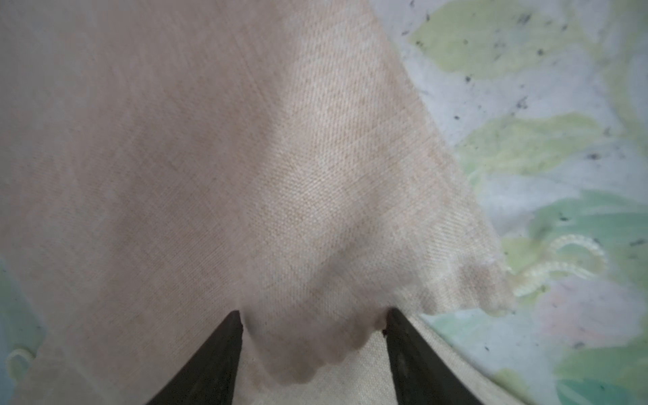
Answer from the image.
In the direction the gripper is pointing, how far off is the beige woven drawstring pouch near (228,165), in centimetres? approximately 3.1 centimetres
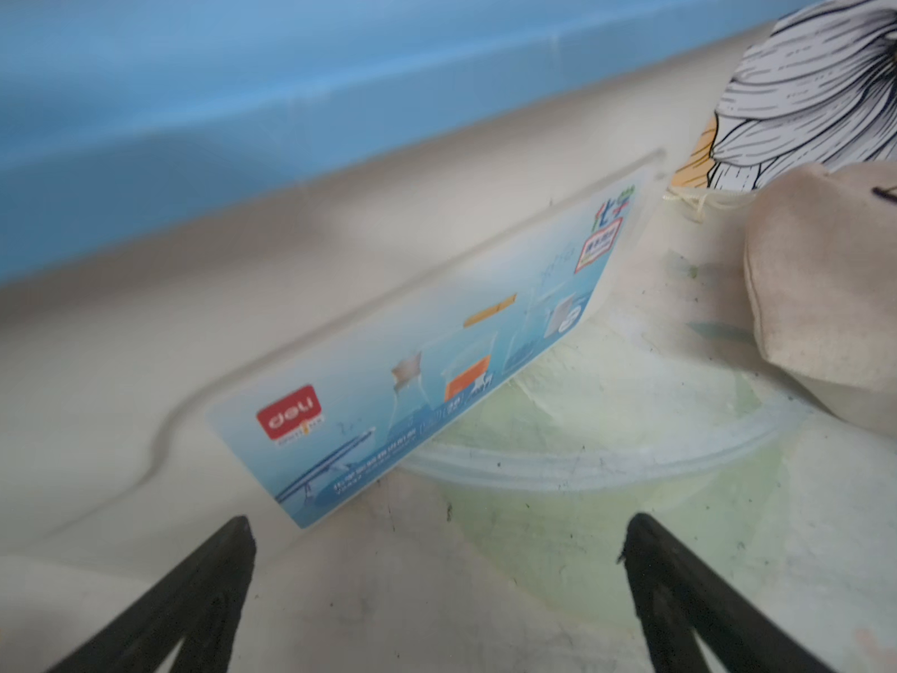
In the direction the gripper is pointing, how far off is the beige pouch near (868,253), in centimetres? approximately 12.5 centimetres
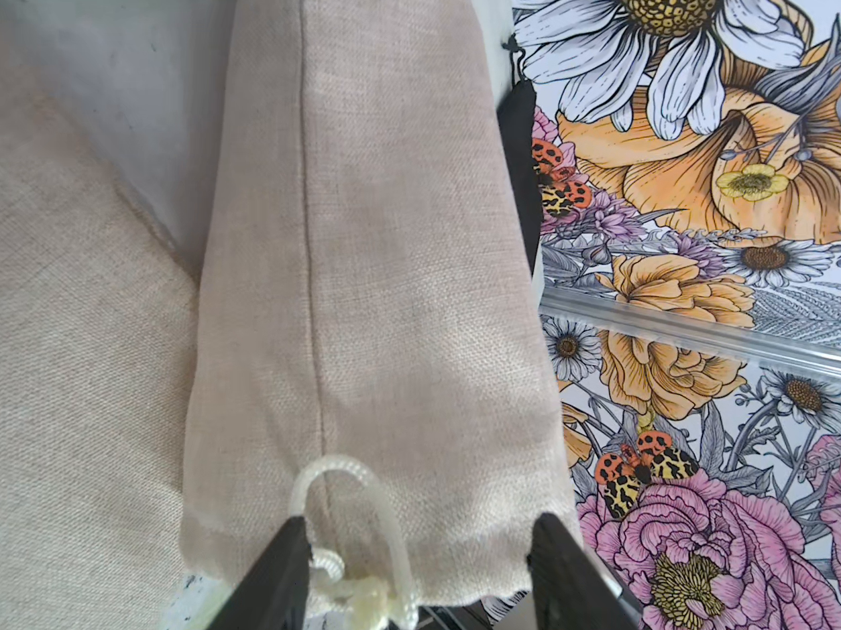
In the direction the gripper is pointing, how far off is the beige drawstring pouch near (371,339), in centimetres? approximately 3.9 centimetres
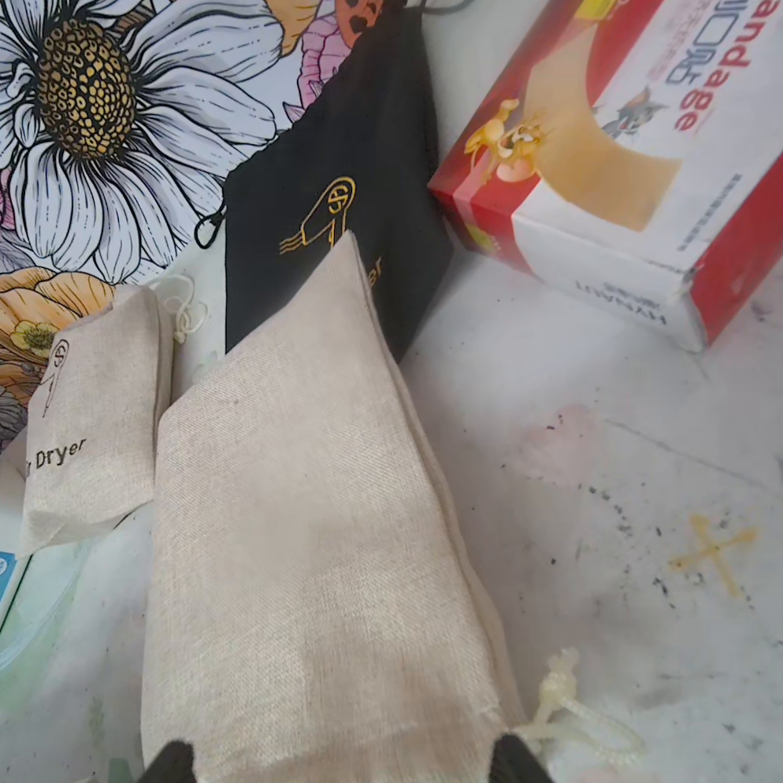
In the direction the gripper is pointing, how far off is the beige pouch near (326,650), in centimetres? approximately 8.5 centimetres
